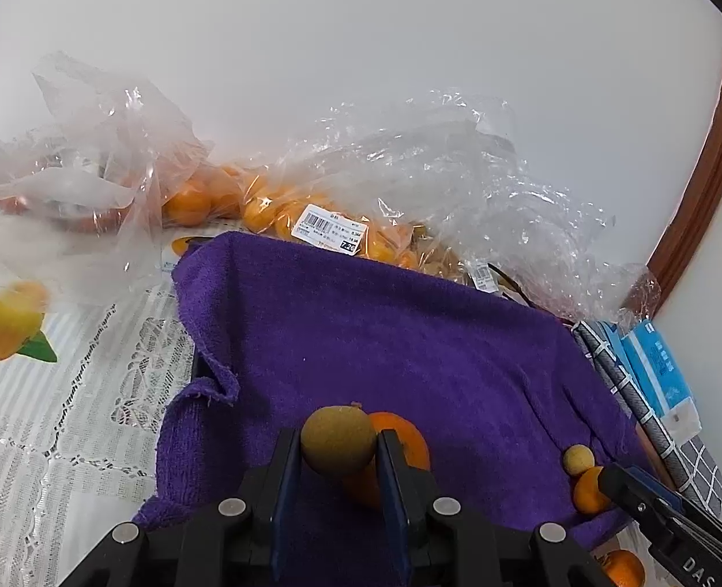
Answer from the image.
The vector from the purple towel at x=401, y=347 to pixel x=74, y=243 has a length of 10 inches.
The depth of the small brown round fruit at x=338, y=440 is 4 inches.
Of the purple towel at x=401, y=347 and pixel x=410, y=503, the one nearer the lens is pixel x=410, y=503.
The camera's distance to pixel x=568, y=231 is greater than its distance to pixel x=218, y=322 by 11 inches.
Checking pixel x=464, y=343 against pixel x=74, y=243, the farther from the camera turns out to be pixel x=464, y=343.
